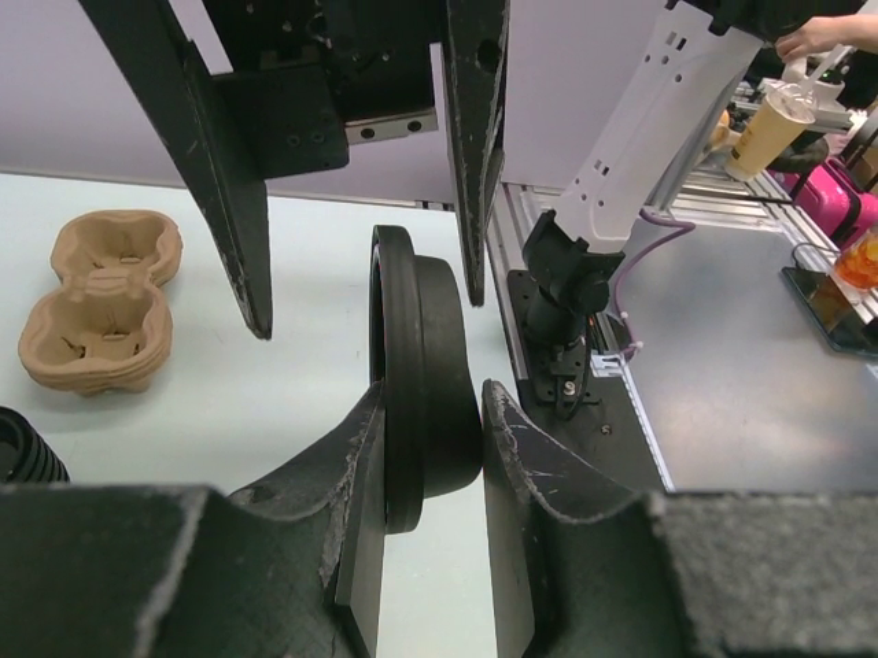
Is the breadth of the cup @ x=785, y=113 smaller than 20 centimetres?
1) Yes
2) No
1
